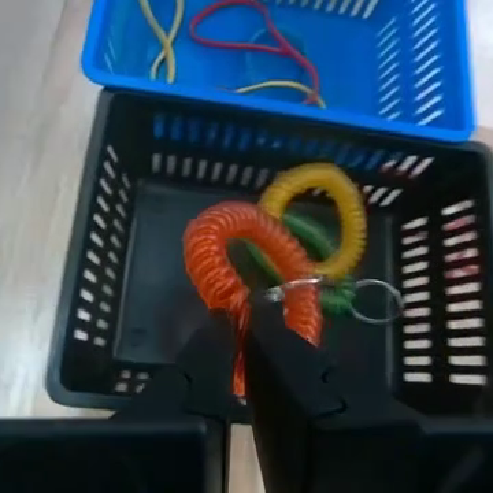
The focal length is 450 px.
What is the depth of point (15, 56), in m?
0.22
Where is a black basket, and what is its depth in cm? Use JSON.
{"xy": [184, 155], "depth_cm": 19.0}
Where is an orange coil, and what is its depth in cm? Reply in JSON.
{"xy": [229, 221], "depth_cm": 12.4}
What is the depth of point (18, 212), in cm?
20.0
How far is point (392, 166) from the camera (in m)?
0.18
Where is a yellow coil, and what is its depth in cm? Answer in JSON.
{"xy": [317, 175], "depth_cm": 18.1}
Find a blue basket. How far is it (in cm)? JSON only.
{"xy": [384, 47], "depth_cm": 23.5}
